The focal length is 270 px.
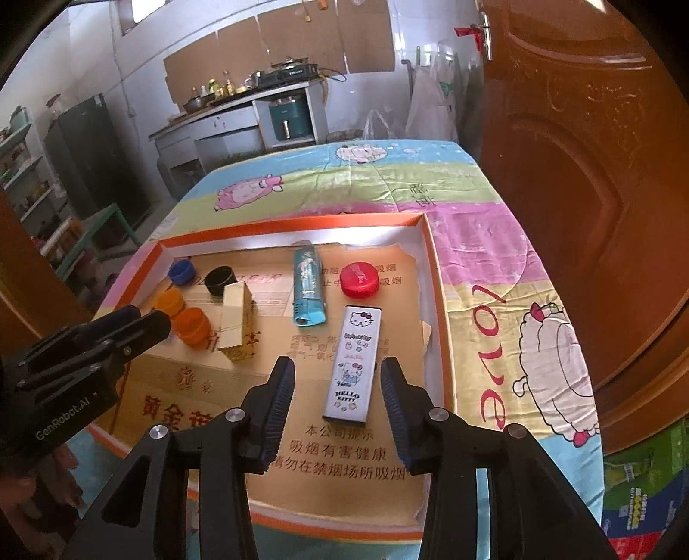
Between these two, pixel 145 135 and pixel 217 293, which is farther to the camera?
pixel 145 135

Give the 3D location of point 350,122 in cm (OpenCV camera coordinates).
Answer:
(8.0, -124.8, 163.0)

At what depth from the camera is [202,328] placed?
18.9cm

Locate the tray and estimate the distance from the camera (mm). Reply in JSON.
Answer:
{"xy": [435, 275], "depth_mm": 174}

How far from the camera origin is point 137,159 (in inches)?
72.63

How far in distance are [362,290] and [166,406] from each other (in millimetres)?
179

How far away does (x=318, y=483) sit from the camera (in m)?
0.124

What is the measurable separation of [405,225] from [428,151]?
275mm

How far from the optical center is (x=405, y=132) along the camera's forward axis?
1.204 meters

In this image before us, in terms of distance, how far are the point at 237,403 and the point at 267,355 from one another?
0.040m

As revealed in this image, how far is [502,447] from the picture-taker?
6.0 cm

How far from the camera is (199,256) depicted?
0.278 m

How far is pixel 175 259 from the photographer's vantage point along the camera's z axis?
28.4cm

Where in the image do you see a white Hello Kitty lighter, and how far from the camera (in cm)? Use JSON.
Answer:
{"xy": [353, 359], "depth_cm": 15.6}

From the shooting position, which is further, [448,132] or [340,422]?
[448,132]

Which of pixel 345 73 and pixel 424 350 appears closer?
pixel 424 350

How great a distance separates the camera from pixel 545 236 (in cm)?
48.2

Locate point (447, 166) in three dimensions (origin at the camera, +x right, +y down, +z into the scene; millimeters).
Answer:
(166, -199, 351)

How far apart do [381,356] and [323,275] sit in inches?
3.50
